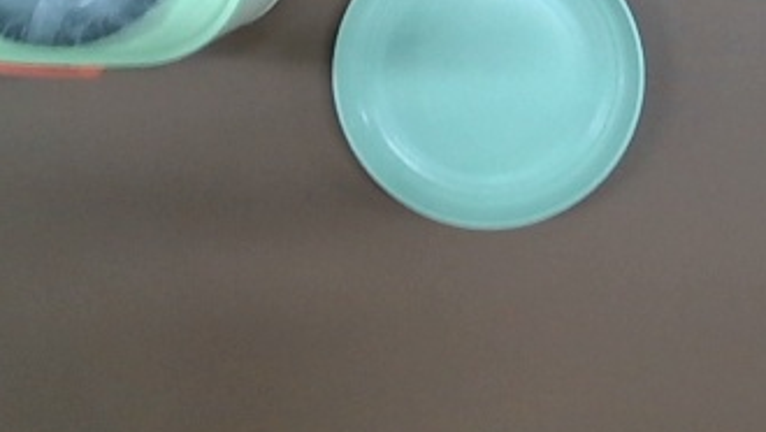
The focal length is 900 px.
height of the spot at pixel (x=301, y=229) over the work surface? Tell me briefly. It's 0.0cm up.
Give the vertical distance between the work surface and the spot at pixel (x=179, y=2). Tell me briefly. It's 16.5cm up.
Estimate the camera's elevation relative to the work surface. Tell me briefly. The camera is at 58.6cm.
